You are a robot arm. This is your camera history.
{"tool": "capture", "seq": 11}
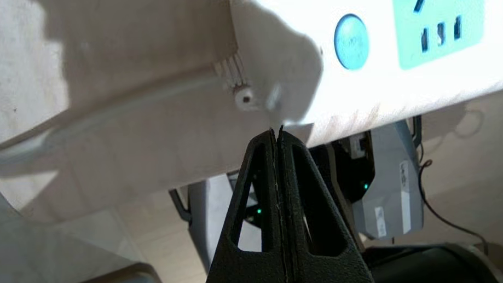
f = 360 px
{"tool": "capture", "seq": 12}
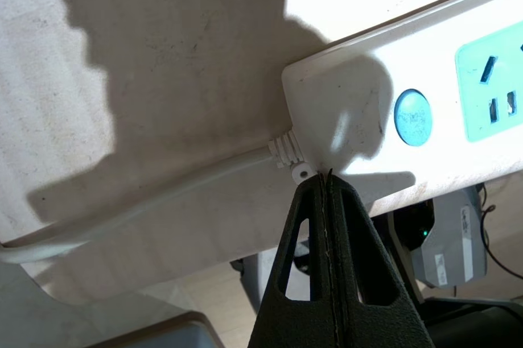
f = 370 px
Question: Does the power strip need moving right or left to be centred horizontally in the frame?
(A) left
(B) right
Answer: A

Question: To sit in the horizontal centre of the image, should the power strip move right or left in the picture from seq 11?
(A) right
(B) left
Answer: B

